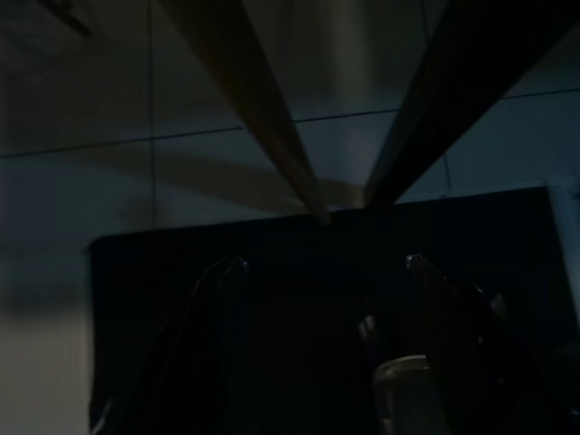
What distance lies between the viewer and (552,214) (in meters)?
0.65

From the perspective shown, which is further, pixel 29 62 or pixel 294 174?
pixel 29 62

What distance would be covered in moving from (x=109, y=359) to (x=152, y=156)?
1.350 feet

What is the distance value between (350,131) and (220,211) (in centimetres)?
29.8

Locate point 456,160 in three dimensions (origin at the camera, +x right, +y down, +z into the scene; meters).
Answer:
(0.300, -0.106, 0.681)

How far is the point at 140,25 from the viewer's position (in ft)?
2.67

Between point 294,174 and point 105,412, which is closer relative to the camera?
point 294,174

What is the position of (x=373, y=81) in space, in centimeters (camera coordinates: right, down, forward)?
(15.4, -27.1, 72.2)

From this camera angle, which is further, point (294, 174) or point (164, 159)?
point (164, 159)

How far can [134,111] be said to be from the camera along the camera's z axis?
783 mm

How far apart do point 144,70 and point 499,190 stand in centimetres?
77.0

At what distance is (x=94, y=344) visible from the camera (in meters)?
0.71

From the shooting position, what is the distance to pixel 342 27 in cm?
74.9

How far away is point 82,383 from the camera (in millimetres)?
698

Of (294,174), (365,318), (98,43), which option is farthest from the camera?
(98,43)

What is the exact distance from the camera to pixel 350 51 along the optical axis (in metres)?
0.74

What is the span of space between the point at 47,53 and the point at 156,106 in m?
0.33

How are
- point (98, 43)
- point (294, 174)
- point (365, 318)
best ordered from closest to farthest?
point (294, 174)
point (365, 318)
point (98, 43)

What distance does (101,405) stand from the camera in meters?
0.69

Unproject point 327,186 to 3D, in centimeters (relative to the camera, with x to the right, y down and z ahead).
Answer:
(6.1, -6.0, 70.1)

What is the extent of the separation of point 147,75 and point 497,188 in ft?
2.47

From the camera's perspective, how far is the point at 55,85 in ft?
2.73

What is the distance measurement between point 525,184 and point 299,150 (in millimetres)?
467
